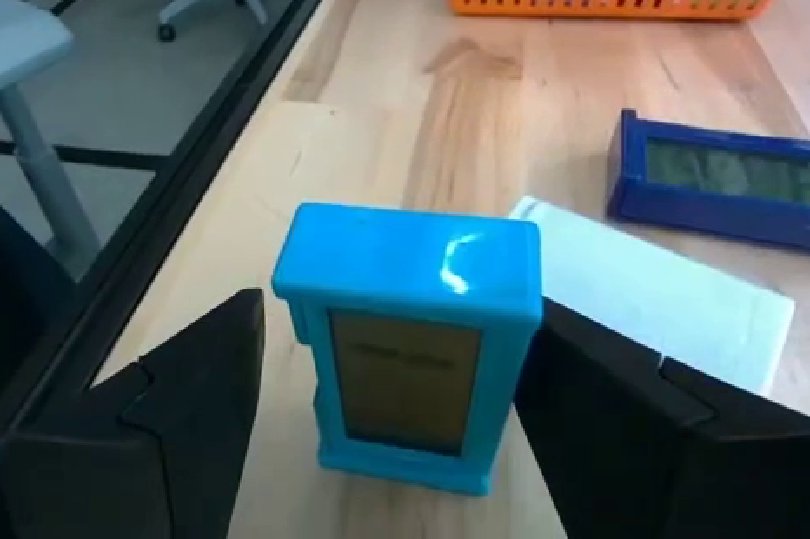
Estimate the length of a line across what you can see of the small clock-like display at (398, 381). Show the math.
Real size ≈ 2.1 cm
Endpoints: (337, 371), (469, 393)
Size in the image = √((469 - 337)² + (393 - 371)²) = 134 px
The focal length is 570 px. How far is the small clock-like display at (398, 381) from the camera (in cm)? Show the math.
Distance from the camera = focal length · real size / size in the image = 570 · 2.1 / 134 = 8.9 cm
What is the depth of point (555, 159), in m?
0.182
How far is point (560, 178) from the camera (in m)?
0.175
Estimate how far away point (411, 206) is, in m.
0.171
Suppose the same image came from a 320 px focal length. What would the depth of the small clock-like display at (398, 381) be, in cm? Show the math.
Distance from the camera = focal length · real size / size in the image = 320 · 2.1 / 134 = 5.0 cm
